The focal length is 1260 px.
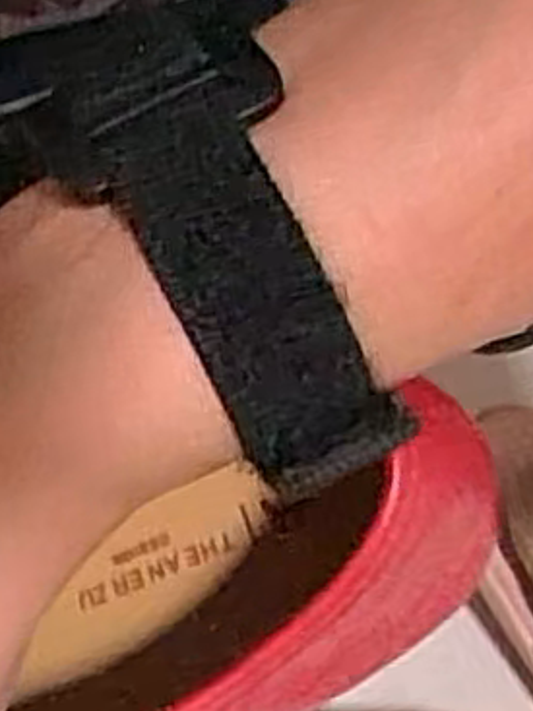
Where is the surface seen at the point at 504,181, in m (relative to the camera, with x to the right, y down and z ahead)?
(0.033, -0.024, 0.178)

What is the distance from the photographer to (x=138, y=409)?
16.9 cm

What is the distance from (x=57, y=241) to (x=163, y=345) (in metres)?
0.025

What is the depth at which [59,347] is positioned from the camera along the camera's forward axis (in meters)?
0.172

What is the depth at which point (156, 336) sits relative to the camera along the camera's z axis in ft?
0.559

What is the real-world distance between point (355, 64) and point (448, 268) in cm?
3.2

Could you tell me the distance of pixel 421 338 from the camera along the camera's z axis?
0.183 metres

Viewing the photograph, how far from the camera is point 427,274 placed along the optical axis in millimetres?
179

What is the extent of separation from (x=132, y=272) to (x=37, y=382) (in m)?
0.020

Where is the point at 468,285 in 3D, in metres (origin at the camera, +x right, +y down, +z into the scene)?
(0.028, -0.010, 0.182)

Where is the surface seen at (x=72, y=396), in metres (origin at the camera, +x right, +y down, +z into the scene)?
(-0.026, 0.005, 0.169)

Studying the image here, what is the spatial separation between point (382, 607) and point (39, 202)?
0.298 ft

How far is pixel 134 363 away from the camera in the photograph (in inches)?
6.68

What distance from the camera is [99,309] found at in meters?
0.173

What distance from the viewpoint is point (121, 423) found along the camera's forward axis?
0.555 feet

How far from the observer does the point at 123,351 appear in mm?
170

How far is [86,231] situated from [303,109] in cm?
3.6

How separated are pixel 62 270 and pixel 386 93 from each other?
52 millimetres
